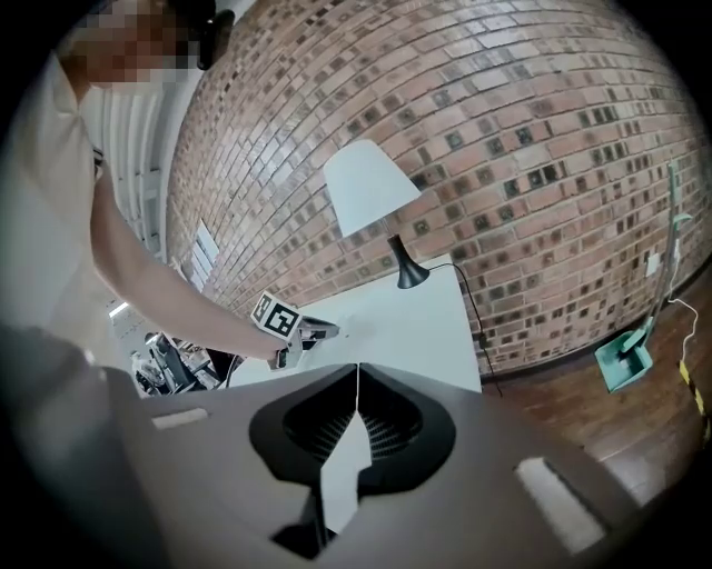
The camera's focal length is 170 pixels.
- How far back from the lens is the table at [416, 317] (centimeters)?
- About 31 cm
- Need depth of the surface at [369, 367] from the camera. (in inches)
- About 4 in
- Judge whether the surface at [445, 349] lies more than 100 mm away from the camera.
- Yes
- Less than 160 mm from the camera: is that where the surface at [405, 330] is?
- No
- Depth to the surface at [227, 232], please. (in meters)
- About 0.85 m
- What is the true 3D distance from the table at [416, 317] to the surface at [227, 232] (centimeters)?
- About 111 cm
